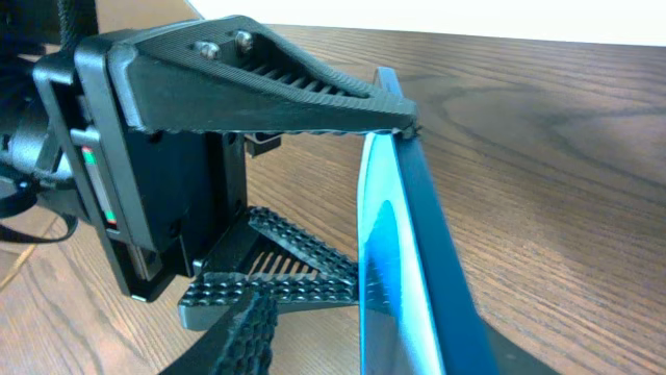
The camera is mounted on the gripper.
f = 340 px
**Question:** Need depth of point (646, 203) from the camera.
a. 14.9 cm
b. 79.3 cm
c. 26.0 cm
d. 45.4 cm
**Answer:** c

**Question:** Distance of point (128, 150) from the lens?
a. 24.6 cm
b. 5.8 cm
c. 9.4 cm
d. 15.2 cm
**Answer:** c

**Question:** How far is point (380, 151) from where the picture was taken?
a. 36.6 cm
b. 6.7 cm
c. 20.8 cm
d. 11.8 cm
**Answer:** d

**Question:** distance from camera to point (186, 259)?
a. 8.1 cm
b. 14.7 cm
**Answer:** b

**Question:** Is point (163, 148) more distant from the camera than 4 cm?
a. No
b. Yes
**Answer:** b

